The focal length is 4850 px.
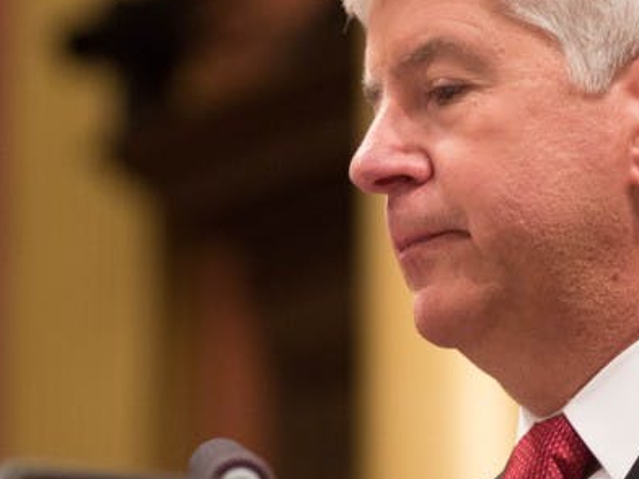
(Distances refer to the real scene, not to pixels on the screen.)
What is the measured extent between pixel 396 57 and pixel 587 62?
176mm

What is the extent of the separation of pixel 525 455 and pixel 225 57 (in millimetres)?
11032

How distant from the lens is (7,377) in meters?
15.4

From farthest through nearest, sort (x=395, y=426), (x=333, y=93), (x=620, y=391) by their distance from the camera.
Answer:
(x=333, y=93)
(x=395, y=426)
(x=620, y=391)

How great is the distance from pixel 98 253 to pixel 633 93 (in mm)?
11381

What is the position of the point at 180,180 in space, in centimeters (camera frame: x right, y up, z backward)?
(-40, 17, -1406)

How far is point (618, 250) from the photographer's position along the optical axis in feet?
11.2

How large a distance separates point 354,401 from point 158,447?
114 cm

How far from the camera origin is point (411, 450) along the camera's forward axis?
32.7ft

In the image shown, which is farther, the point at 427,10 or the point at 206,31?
the point at 206,31

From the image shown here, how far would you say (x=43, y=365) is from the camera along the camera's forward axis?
49.2 feet

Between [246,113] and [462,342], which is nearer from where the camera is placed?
[462,342]

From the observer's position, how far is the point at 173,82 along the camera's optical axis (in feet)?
47.4

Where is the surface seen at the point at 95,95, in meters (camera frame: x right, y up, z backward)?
(-0.69, 0.44, -14.86)

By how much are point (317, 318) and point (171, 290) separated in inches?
39.1

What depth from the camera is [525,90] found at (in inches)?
134

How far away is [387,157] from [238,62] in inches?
429

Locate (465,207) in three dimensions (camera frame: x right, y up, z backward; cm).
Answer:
(10, 2, -343)

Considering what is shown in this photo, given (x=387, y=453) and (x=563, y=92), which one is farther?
(x=387, y=453)

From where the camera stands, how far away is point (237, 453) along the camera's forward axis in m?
4.41

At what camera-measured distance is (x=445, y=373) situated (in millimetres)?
9882

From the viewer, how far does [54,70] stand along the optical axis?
15.2 meters

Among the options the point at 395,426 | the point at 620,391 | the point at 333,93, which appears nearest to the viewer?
the point at 620,391
